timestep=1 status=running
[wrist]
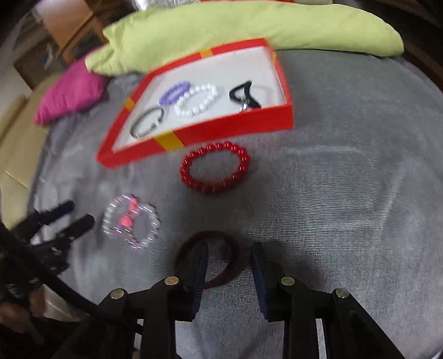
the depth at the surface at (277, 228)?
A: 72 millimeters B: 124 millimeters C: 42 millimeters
B: 124 millimeters
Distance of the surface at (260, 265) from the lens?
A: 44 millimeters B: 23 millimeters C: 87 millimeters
C: 87 millimeters
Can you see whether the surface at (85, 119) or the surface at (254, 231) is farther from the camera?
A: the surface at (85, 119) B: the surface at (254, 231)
A: the surface at (85, 119)
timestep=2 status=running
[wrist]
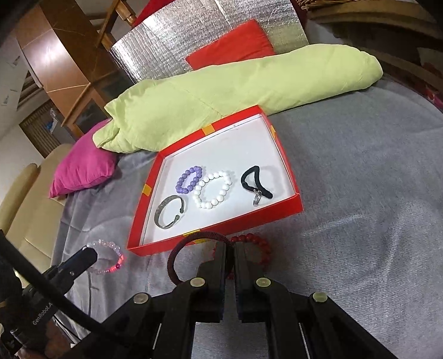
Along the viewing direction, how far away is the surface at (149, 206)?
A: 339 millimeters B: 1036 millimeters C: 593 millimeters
A: 339 millimeters
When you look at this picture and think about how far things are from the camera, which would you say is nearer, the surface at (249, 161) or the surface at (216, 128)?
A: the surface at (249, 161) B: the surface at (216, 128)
A: the surface at (249, 161)
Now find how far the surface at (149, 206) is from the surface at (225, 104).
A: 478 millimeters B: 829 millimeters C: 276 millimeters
C: 276 millimeters
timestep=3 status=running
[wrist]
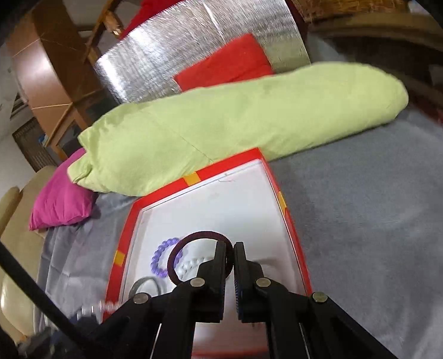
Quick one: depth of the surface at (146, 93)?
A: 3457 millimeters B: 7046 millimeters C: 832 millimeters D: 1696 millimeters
C: 832 millimeters
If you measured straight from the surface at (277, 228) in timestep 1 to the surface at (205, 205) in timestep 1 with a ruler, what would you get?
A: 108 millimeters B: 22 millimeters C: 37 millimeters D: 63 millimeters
D: 63 millimeters
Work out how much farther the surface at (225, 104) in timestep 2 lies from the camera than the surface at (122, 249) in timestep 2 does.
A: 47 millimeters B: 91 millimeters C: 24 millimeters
B: 91 millimeters
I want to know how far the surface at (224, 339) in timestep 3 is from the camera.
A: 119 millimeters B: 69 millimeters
A: 119 millimeters
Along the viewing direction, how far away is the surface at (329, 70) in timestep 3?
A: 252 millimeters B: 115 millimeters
A: 252 millimeters
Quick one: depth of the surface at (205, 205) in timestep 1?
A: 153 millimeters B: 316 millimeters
A: 153 millimeters
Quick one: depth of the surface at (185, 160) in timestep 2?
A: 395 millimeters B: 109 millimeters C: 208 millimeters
A: 395 millimeters
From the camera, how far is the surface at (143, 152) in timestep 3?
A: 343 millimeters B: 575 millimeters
A: 343 millimeters
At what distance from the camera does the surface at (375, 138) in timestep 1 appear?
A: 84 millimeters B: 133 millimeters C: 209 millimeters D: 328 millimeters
B: 133 millimeters
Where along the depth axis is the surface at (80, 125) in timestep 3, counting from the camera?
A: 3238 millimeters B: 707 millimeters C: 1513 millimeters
B: 707 millimeters
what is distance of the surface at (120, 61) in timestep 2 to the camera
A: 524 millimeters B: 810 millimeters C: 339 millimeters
B: 810 millimeters
